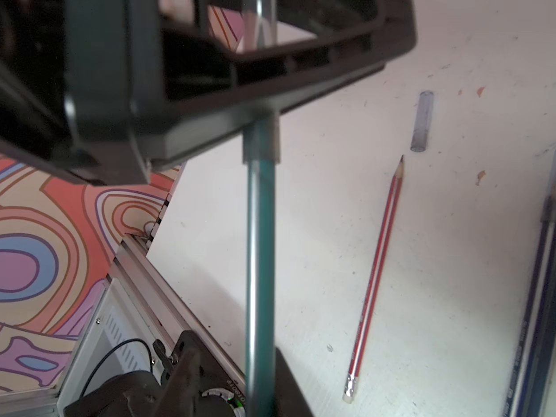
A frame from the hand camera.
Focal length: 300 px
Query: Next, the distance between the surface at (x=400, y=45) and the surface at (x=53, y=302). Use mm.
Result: 542
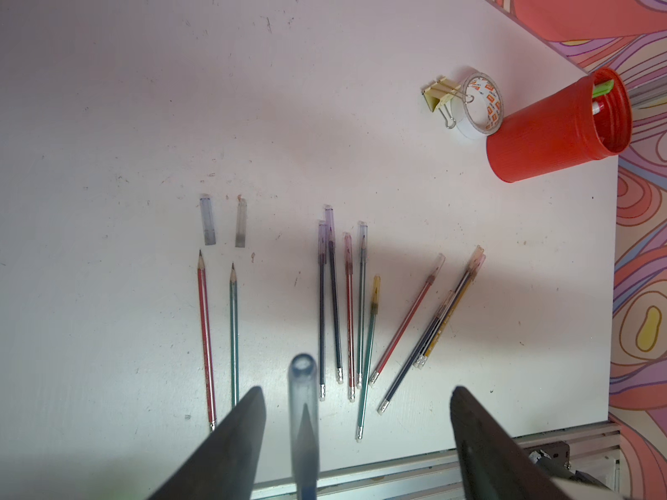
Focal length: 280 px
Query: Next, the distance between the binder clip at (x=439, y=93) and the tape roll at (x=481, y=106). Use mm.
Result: 110
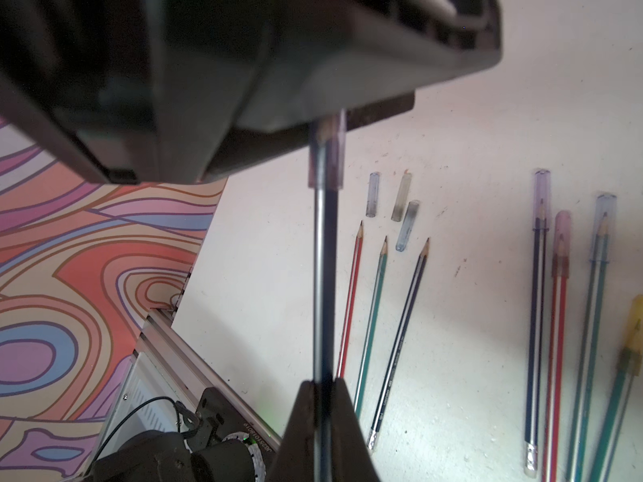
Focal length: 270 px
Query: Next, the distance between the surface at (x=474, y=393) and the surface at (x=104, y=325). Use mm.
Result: 528
